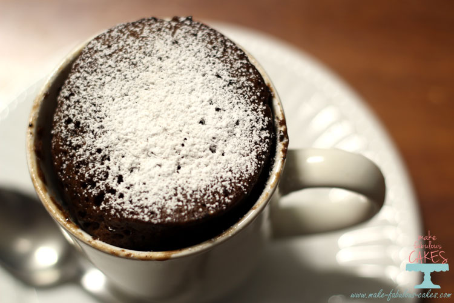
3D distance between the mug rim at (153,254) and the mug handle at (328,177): 6.3 centimetres
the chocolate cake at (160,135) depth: 18.6 centimetres
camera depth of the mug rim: 17.7 centimetres
